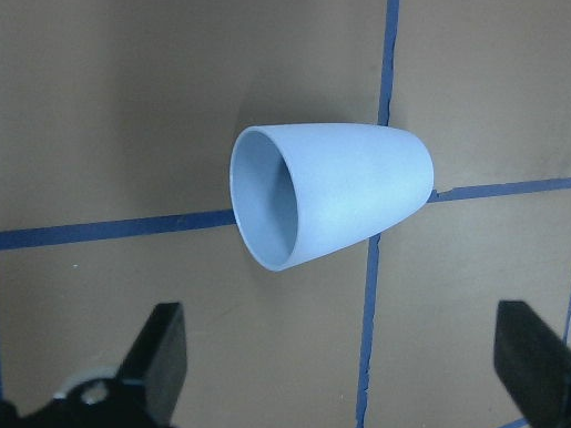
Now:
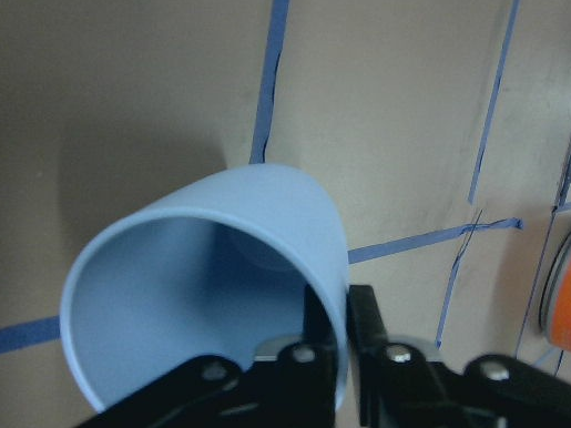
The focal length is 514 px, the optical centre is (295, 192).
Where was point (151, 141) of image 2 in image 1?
[311, 100]
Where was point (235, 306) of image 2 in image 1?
hidden
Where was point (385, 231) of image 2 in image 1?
[503, 174]
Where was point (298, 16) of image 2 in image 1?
[407, 9]
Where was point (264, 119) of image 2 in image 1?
[387, 84]
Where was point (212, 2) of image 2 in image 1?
[344, 9]
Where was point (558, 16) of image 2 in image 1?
out of view
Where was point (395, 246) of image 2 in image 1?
[515, 188]
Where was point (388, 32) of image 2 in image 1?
[487, 12]
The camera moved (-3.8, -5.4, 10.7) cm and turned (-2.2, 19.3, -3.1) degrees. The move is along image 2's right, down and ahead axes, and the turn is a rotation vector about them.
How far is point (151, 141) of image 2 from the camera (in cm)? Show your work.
In image 1: (311, 100)
Lens distortion: small
Corrected for the turn = (311, 100) rotated by (2.2, -19.3, 3.1) degrees = (138, 71)
Shift in y = 71 - 141 = -70 px
Pixels from centre = 71 - 192 = -121 px
Depth = (focal length * move down - pixels from centre * move ahead) / shift = (514 * (-5.4) - (-121) * 10.7) / (-70) = (-2775.6 - (-1294.7)) / (-70) = -1480.9 / (-70) = 21.2 cm
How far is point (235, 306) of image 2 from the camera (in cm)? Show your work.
In image 1: hidden, so can't triangulate
Estimated depth ~ 21.4 cm
